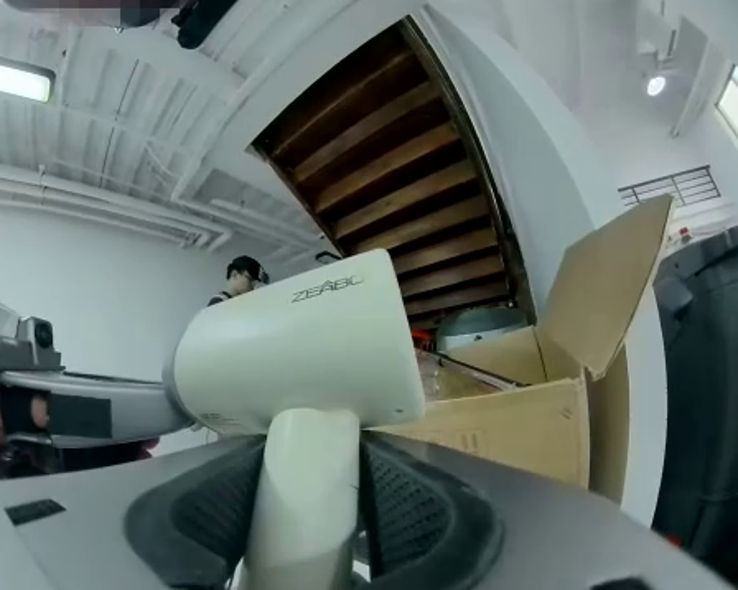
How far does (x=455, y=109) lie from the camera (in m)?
1.34

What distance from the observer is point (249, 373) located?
0.09 m

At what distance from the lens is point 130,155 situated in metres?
1.35

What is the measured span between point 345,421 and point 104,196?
261.0cm

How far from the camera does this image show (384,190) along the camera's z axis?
1.93 metres

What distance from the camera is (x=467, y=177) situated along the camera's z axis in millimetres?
1656

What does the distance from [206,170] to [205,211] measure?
498mm

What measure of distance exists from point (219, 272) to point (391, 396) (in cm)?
299.4

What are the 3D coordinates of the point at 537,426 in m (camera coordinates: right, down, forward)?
(0.241, 0.174, 0.299)

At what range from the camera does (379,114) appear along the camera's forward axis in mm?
1490

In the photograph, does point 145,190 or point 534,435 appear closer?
point 534,435

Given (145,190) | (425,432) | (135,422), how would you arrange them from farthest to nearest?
(145,190) > (425,432) > (135,422)

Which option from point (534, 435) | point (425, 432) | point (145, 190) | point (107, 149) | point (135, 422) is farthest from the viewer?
point (145, 190)

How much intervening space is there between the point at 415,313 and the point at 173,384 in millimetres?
2695

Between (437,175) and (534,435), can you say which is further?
(437,175)

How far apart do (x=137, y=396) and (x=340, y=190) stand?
203.5 centimetres

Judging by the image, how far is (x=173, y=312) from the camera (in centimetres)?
195.7

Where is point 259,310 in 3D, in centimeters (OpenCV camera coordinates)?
(-4.4, 0.6, 9.4)

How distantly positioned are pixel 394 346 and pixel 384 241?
7.144 ft

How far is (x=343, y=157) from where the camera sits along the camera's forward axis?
1.69 m

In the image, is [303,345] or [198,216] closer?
[303,345]

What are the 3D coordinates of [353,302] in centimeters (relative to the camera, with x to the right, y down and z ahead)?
(-0.5, 0.3, 8.6)

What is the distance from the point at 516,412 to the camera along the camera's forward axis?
1.035 ft
